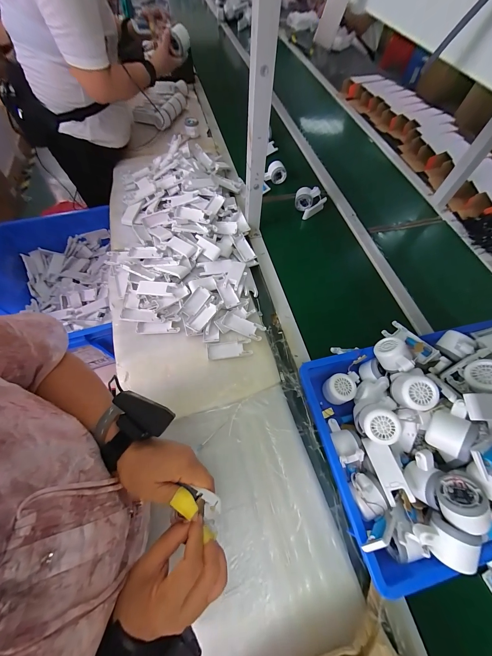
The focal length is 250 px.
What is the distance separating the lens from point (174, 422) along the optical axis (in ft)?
1.67

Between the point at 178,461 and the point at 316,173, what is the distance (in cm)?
108.8

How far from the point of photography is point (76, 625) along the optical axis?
0.20m

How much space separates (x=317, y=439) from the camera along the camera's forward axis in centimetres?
51.5

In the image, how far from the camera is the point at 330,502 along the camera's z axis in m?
0.46

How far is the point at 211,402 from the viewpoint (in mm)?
533

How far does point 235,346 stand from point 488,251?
880mm

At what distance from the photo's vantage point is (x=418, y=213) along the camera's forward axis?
3.003 ft

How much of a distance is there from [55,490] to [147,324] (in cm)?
42.8

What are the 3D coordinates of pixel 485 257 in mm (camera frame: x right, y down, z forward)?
(760, -224, 786)

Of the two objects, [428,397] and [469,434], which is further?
[428,397]

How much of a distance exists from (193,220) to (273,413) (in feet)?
1.83

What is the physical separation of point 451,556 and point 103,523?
0.47 meters

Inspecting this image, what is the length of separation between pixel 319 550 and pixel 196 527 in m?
0.29

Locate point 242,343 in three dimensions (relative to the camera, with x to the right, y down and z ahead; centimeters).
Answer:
(-0.9, 3.6, 58.8)

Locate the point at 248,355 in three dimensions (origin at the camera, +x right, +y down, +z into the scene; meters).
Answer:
(0.007, 0.064, 0.574)

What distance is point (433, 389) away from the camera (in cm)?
41.5

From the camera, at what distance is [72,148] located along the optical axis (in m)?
0.83

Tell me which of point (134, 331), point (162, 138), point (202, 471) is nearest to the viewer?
point (202, 471)

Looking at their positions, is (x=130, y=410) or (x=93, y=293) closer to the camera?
(x=130, y=410)

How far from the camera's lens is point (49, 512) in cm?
21.1

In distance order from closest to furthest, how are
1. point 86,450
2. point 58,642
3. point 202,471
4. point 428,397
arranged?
point 58,642
point 86,450
point 202,471
point 428,397

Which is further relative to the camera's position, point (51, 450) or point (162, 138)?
point (162, 138)
